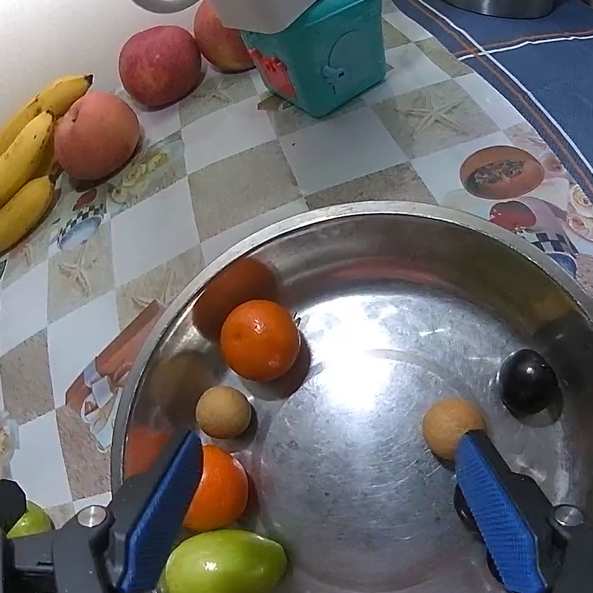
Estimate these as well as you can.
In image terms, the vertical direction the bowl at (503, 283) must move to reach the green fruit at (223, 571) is down.
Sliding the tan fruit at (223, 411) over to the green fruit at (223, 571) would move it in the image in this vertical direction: down.
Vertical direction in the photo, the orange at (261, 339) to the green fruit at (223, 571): down.
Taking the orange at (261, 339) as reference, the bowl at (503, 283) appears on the right side in the photo.
